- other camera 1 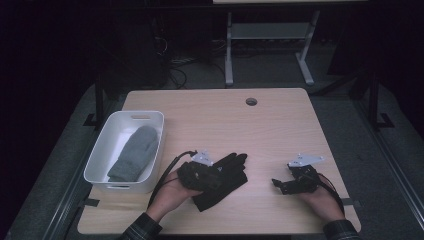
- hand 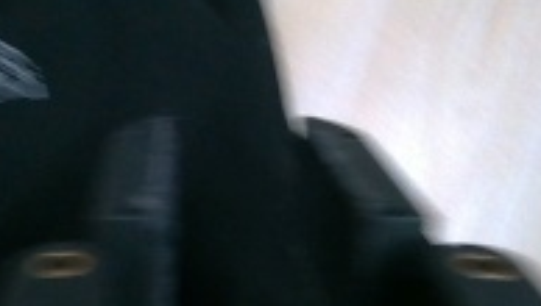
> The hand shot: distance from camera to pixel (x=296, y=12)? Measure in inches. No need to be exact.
~8 inches
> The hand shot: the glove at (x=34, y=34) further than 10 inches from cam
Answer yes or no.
no
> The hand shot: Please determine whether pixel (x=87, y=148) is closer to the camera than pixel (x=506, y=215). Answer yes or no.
yes
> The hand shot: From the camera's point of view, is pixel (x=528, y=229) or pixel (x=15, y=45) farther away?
pixel (x=528, y=229)
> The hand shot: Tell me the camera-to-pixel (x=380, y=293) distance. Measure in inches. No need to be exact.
~3 inches
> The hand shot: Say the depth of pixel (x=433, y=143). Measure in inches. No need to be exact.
~8 inches
